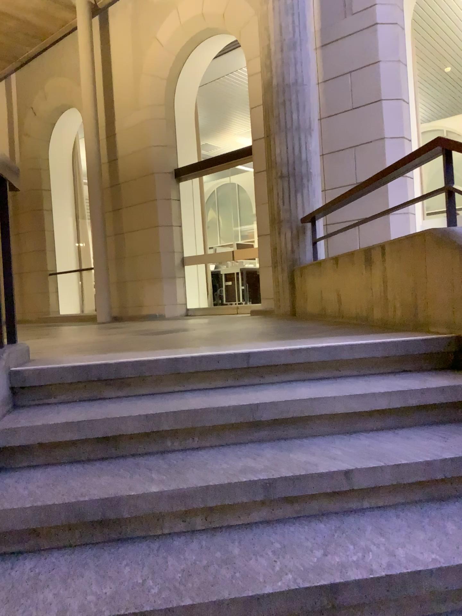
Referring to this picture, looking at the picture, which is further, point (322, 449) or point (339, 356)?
point (339, 356)

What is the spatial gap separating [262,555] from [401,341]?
4.15ft

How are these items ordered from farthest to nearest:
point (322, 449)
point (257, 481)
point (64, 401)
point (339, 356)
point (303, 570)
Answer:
point (339, 356), point (64, 401), point (322, 449), point (257, 481), point (303, 570)

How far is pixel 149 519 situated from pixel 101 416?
0.43 meters

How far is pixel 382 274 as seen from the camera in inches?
121

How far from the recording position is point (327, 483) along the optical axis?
1.59 metres

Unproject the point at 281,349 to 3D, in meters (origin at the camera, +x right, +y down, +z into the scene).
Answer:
(0.23, 0.21, 2.25)

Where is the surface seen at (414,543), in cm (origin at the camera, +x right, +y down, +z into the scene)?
(50, 66, 139)

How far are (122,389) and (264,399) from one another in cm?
59

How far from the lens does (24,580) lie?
131 centimetres

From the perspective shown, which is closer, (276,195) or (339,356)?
(339,356)

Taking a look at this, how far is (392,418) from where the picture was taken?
78.1 inches

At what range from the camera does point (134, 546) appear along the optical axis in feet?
4.78

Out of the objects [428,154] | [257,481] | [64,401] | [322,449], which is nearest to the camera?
[257,481]

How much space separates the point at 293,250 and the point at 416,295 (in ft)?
7.65

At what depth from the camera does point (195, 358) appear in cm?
218

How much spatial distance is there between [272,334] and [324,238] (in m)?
1.97

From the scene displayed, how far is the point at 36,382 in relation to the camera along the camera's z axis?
2.09 meters

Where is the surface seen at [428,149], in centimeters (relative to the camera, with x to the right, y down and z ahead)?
(108, -83, 280)

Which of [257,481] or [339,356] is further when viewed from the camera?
[339,356]

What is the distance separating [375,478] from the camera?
5.30 ft

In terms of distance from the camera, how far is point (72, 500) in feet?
4.83

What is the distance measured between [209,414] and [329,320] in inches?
85.9
